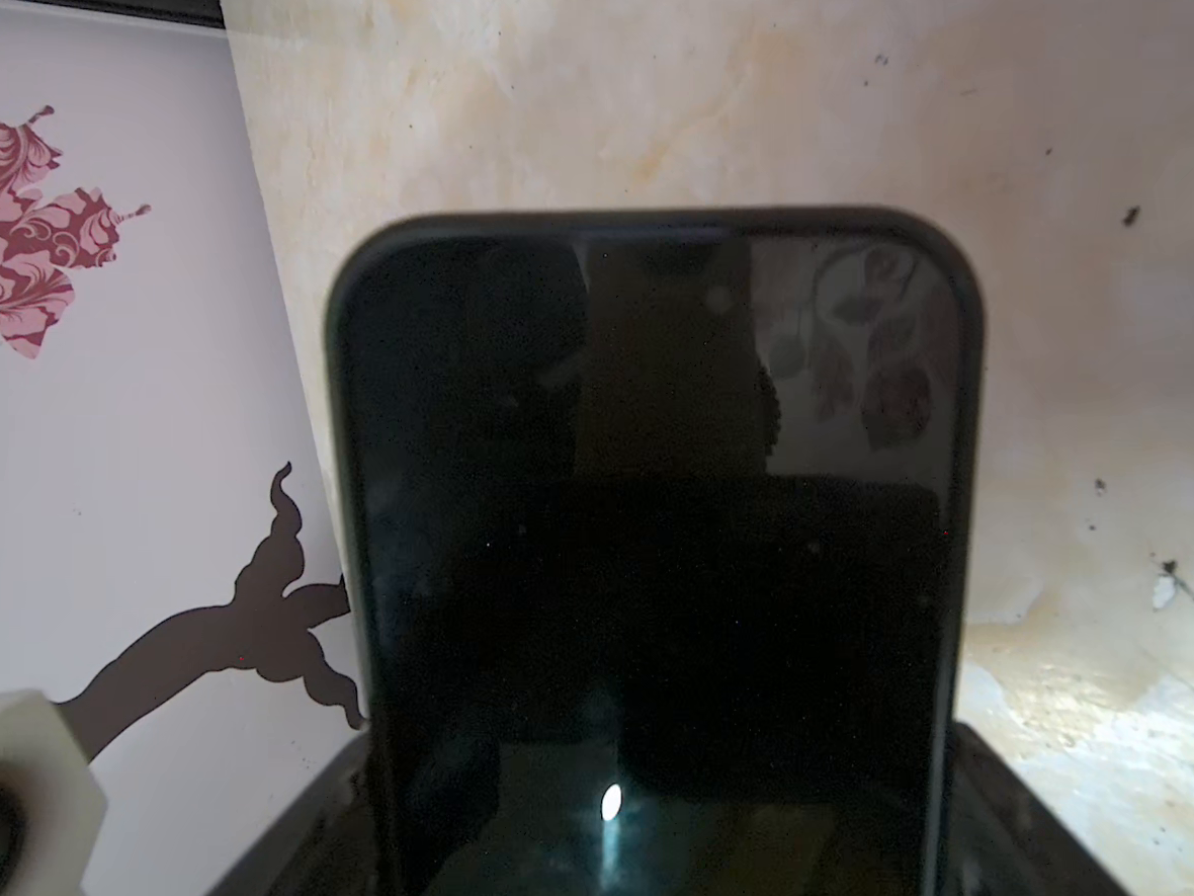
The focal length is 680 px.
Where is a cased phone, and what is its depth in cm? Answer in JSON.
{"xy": [656, 536], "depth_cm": 7.6}
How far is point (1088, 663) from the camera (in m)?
0.14
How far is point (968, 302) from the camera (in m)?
0.07
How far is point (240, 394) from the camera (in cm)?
60.3
